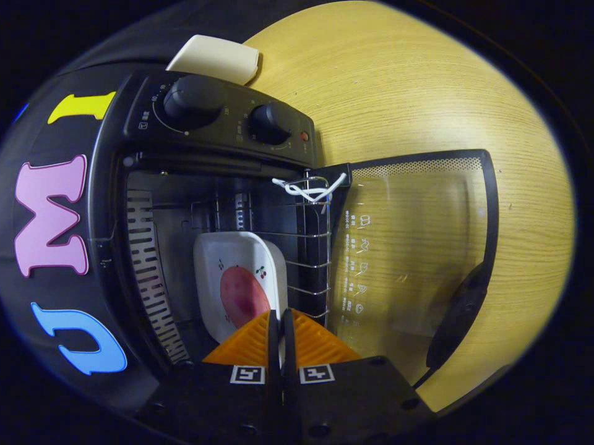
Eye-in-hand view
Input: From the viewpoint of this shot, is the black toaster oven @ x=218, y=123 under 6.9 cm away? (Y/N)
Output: N.
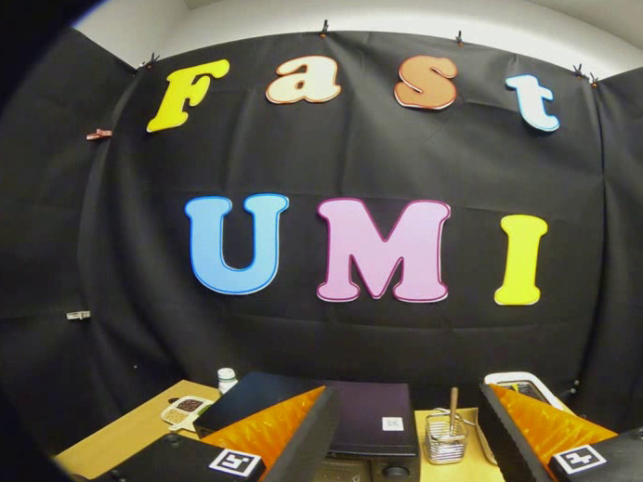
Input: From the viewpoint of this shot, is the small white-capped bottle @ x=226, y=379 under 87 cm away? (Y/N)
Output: Y.
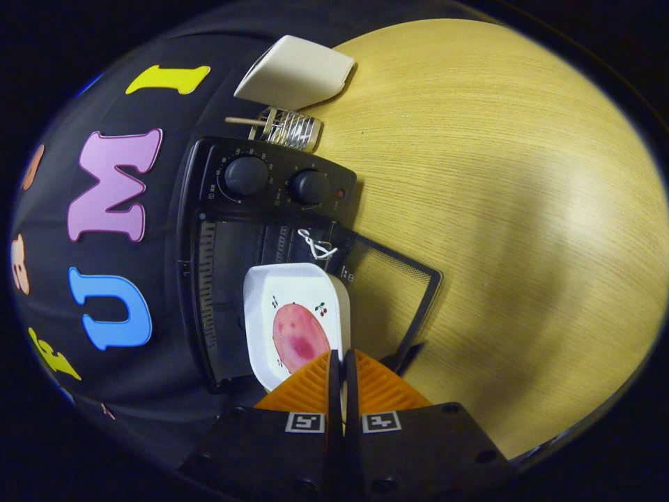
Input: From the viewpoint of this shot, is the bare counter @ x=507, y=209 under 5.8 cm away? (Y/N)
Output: N.
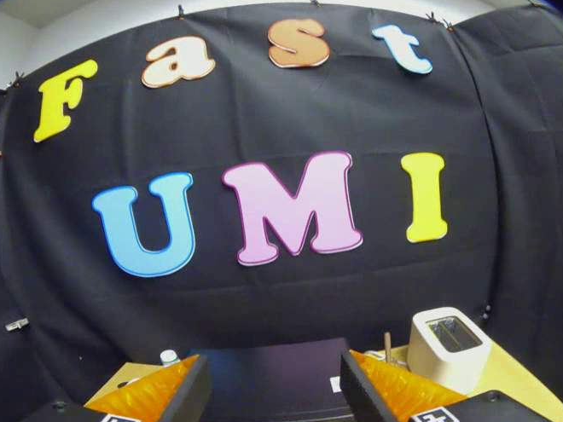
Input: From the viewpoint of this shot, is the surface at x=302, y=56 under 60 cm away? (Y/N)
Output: N.
